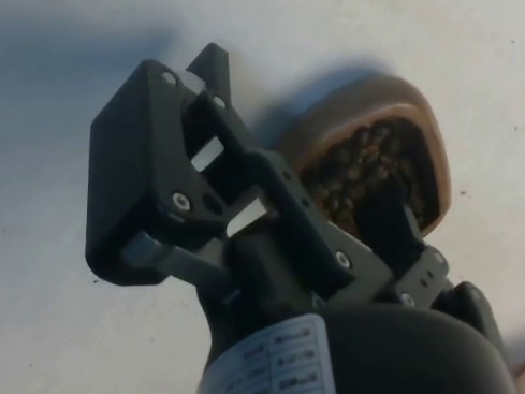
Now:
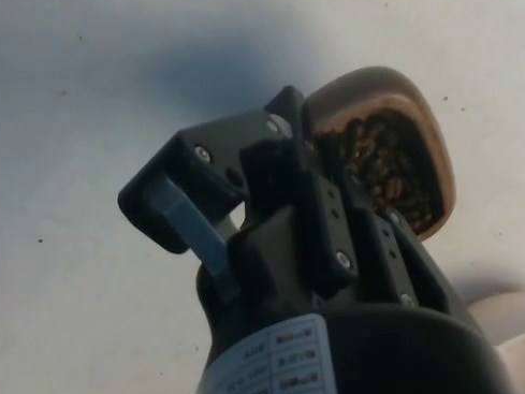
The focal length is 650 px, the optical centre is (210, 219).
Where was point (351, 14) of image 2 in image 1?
[474, 53]
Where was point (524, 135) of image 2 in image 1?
out of view
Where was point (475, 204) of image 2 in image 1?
out of view
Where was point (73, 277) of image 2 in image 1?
[125, 320]
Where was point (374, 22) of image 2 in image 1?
[498, 62]
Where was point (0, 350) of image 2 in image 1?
[40, 390]
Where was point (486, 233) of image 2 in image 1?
out of view
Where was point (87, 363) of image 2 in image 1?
out of view
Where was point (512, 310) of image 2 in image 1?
out of view
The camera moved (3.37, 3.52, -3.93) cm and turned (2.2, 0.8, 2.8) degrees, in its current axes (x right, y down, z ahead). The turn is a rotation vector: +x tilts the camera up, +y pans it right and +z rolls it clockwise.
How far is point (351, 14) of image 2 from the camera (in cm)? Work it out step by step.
Same point in image 1: (474, 53)
Lens distortion: small
Without the rotation = (474, 53) rotated by (-2.2, -0.8, -2.8) degrees = (453, 68)
Shift in x = 453 - 351 = 102 px
Pixels from centre = 453 - 210 = 243 px
Depth = (focal length * move right - pixels from centre * move ahead) / shift = (650 * 3.37 - 243 * (-3.93)) / 102 = (2190.5 - (-954.99)) / 102 = 3145.49 / 102 = 30.8 cm
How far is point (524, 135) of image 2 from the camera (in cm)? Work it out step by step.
Same point in image 1: out of view, so can't triangulate
Depth: about 38.1 cm
